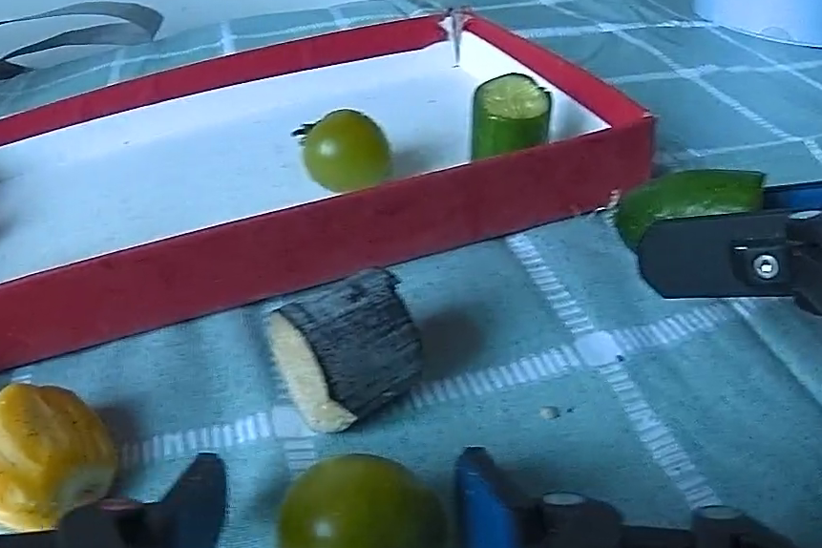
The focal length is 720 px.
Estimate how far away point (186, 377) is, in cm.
21.3
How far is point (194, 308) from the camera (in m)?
0.232
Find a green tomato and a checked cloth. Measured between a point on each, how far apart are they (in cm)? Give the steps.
Green tomato: at (361, 533), depth ≈ 12.2 cm
Checked cloth: at (731, 428), depth ≈ 16.8 cm
Gap in the image plane ≈ 10.1 cm
Depth gap = 16.8 - 12.2 = 4.6 cm
Total distance = √(gap in the image plane² + depth gap²) = √(10.1² + 4.6²) = 11.1 cm
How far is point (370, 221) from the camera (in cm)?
23.0
